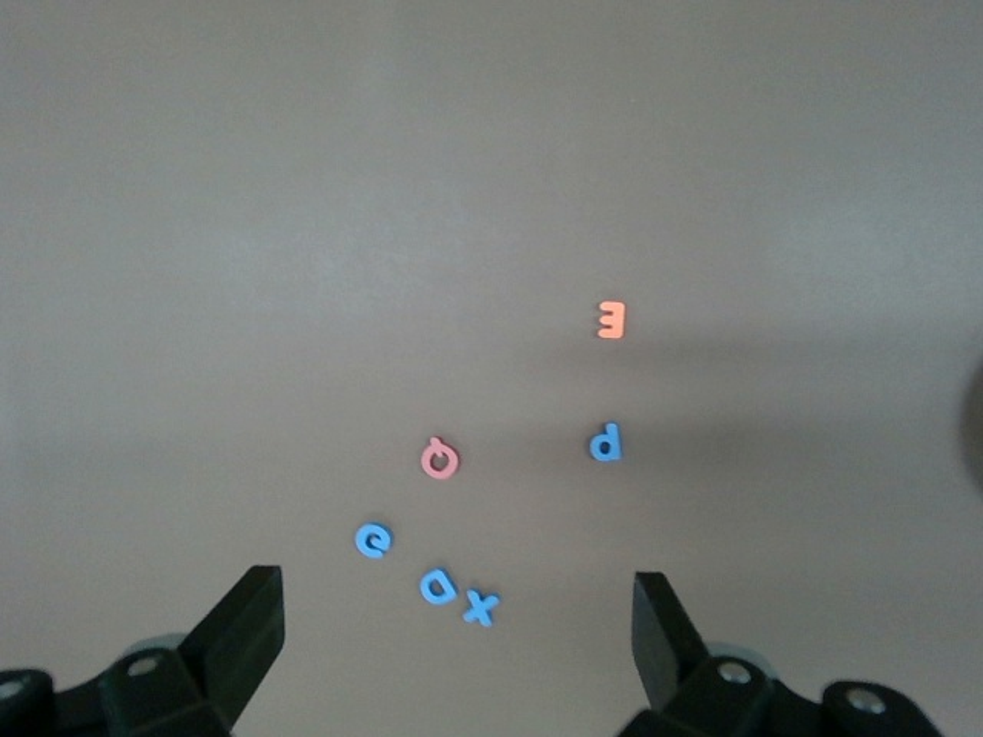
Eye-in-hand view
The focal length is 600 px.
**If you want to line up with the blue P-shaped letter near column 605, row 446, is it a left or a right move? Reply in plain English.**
The blue P-shaped letter near column 605, row 446 lies to the gripper's right.

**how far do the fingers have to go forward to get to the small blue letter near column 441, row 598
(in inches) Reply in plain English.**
Depth-wise, along the approach, the small blue letter near column 441, row 598 lies in front of the fingers by 15.0 inches.

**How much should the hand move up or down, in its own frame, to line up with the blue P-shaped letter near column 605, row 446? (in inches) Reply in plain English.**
For the arm to point straight at the blue P-shaped letter near column 605, row 446, its up/down shift in the gripper's frame is 1.4 inches down.

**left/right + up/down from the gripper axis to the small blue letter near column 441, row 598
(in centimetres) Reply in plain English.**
Aligning the claw with the small blue letter near column 441, row 598 in the tool frame takes 4.2 centimetres left and 18.2 centimetres down.

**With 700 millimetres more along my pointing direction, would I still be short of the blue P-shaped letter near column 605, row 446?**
nope

